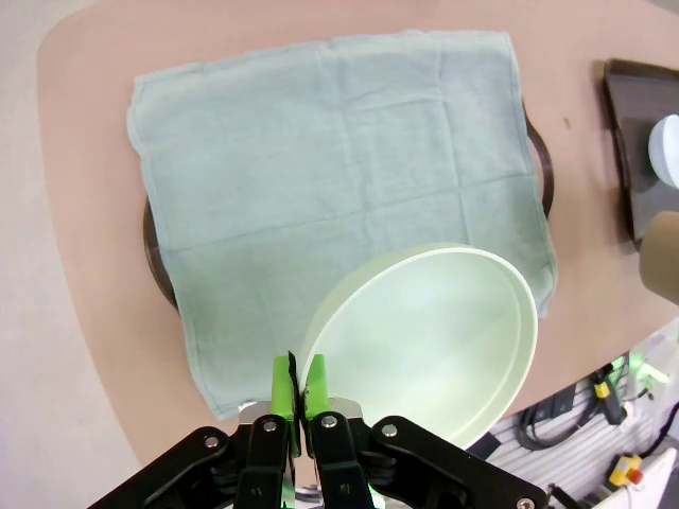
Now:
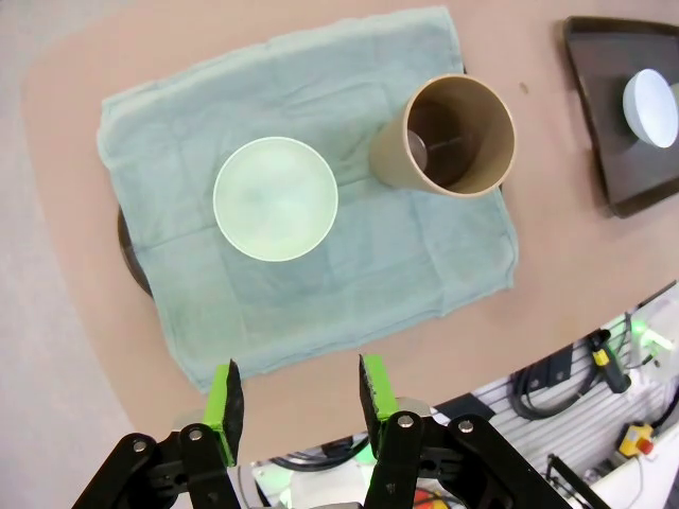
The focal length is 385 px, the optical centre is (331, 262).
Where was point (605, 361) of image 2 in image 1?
[606, 393]
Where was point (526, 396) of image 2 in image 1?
[532, 426]
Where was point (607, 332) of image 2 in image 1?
[610, 365]
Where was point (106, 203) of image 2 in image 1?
[127, 195]
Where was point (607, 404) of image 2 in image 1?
[602, 435]
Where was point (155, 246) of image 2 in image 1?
[185, 250]
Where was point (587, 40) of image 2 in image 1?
[621, 82]
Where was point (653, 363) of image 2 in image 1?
[647, 396]
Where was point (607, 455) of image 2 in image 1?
[598, 484]
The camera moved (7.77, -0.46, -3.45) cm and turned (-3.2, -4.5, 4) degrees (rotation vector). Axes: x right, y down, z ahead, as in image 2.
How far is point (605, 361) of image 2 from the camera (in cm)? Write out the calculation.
In image 1: (606, 393)
Lens distortion: too large to triangulate
Estimated depth ≈ 61.0 cm
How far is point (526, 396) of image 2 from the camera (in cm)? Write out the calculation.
In image 1: (532, 426)
Lens distortion: too large to triangulate
Estimated depth ≈ 63.8 cm
